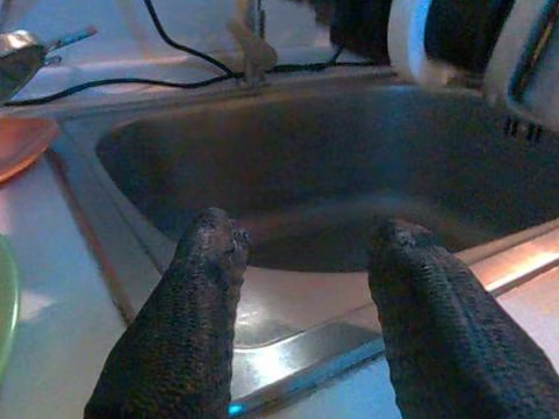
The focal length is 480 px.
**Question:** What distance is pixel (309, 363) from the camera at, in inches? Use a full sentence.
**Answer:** Seen from the camera, pixel (309, 363) lies at a depth of 5.8 in.

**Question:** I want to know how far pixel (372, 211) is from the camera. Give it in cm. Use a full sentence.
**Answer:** Pixel (372, 211) appears at a camera distance of 62.5 cm.

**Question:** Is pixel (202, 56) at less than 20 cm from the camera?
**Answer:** no

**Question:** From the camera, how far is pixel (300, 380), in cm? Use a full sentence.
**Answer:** The estimated depth of pixel (300, 380) from the camera is 14.2 cm.

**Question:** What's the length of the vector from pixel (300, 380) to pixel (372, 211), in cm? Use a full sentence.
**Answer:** The distance from pixel (300, 380) to pixel (372, 211) is 50.0 cm.

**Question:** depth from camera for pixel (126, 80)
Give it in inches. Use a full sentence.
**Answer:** The distance from the camera to pixel (126, 80) is 20.4 in.

